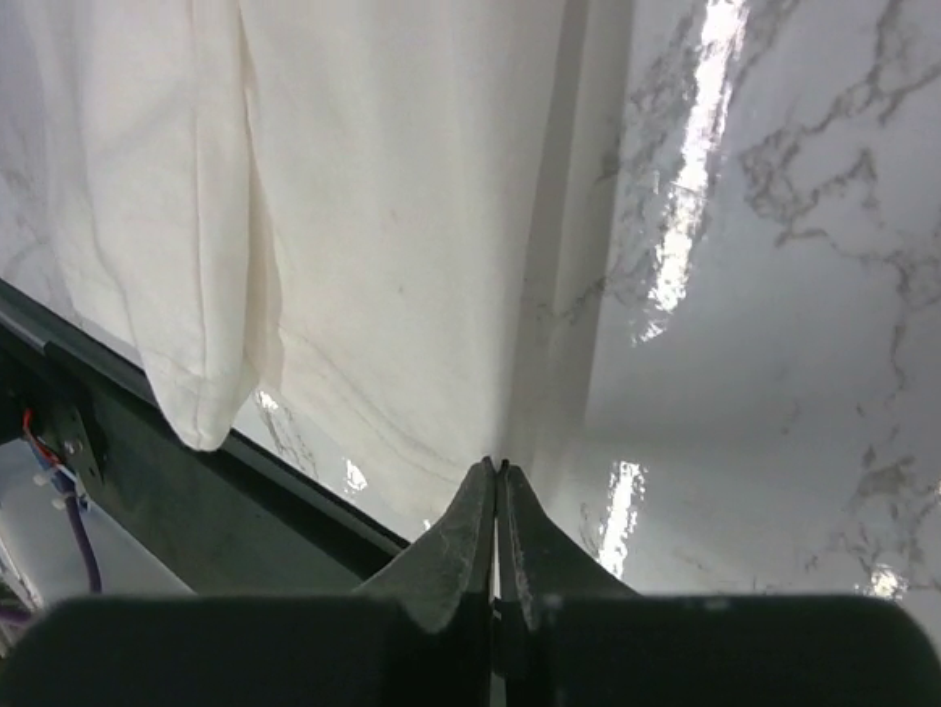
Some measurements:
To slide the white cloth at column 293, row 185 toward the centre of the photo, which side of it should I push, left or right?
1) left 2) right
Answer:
1) left
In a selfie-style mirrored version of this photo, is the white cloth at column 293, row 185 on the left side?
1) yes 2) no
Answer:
2) no
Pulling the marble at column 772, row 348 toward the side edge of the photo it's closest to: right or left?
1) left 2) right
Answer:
2) right
